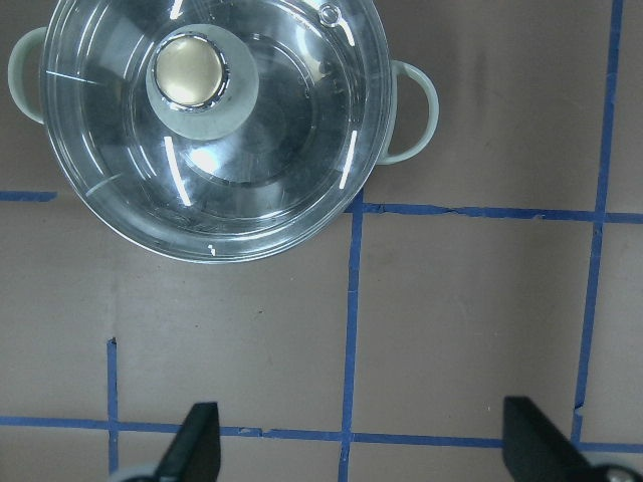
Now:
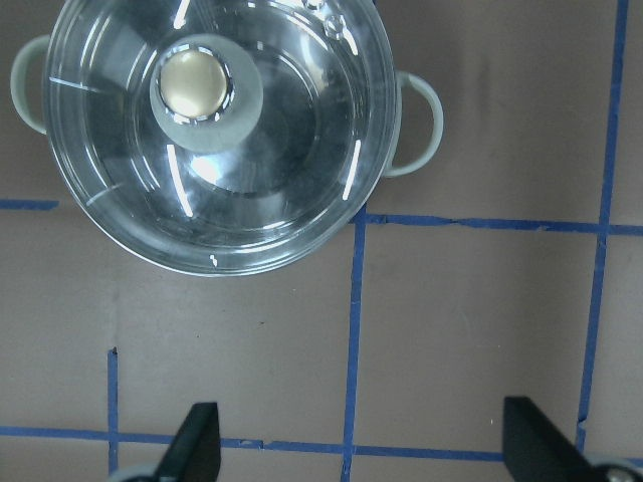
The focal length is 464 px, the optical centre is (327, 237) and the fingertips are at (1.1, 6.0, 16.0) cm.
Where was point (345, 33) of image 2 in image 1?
[340, 23]
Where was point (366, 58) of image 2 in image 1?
[361, 48]
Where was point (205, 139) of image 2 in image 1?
[201, 126]
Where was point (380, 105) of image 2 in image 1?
[376, 95]
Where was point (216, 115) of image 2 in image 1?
[211, 102]
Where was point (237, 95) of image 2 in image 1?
[233, 83]
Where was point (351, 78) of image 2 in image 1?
[347, 69]
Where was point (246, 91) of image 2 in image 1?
[242, 79]
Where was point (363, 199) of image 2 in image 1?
[359, 186]
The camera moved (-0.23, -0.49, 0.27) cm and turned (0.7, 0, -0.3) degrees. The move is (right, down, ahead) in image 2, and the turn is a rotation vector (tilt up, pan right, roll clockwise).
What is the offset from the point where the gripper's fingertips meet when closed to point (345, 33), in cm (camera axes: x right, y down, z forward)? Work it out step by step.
Match in image 1: (340, 23)
Lens distortion: small
Without the rotation = (340, 23) rotated by (-0.7, 0, 0.3) degrees = (341, 30)
Shift in x = 341 - 345 = -4 px, too small to triangulate
Depth by eye ≈ 33.2 cm
Right of the camera = (x - centre x) * depth / focal length = (345 - 327) * 33.2 / 464 = 1.3 cm
Down from the camera = (y - centre y) * depth / focal length = (33 - 237) * 33.2 / 464 = -14.6 cm
From the fingertips = (right, down, depth) - fingertips = (1.3, -14.6, 33.2) - (1.1, 6.0, 16.0) = (0.2, -20.6, 17.2) cm
If I closed now, would that point be between the fingertips? no
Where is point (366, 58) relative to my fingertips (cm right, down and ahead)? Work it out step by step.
Match in image 1: (361, 48)
Lens distortion: small
Without the rotation = (361, 48) rotated by (-0.7, 0, 0.3) degrees = (362, 55)
Shift in x = 362 - 366 = -4 px, too small to triangulate
Depth by eye ≈ 32.5 cm
Right of the camera = (x - centre x) * depth / focal length = (366 - 327) * 32.5 / 464 = 2.7 cm
Down from the camera = (y - centre y) * depth / focal length = (58 - 237) * 32.5 / 464 = -12.5 cm
From the fingertips = (right, down, depth) - fingertips = (2.7, -12.5, 32.5) - (1.1, 6.0, 16.0) = (1.6, -18.5, 16.5) cm
If I closed now, would that point be between the fingertips? no
